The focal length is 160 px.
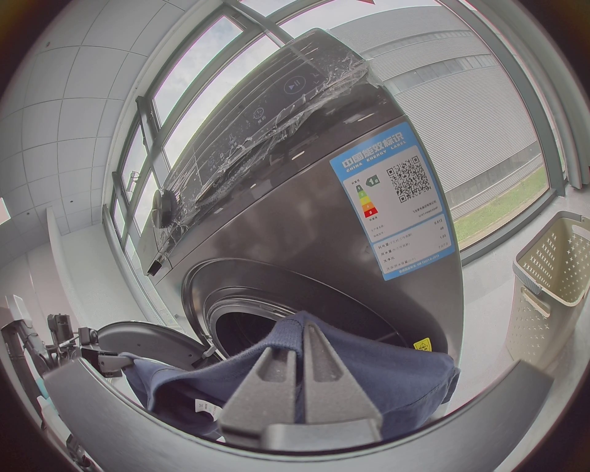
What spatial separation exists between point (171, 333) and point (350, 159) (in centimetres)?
47.9

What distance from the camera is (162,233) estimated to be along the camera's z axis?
0.745 feet

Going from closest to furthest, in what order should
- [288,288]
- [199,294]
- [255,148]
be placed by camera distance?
1. [255,148]
2. [288,288]
3. [199,294]

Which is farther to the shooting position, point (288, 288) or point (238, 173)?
point (288, 288)

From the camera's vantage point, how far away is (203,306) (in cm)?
28.4

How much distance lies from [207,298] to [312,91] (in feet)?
1.11

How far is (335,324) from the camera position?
0.17m

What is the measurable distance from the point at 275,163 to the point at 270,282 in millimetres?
136

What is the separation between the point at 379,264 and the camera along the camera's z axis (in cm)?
13.3

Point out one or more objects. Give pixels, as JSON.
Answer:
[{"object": "laundry basket", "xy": [546, 276]}]

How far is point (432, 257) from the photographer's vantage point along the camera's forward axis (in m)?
0.11

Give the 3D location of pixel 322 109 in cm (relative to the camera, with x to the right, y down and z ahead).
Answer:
(2.2, -10.2, 10.7)

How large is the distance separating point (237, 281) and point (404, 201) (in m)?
0.22

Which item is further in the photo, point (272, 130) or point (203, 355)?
point (203, 355)

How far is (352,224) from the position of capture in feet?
0.43

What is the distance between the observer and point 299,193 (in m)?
0.14

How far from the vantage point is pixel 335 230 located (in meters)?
0.14

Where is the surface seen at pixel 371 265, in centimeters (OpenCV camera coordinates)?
(7.0, 2.7, 13.6)
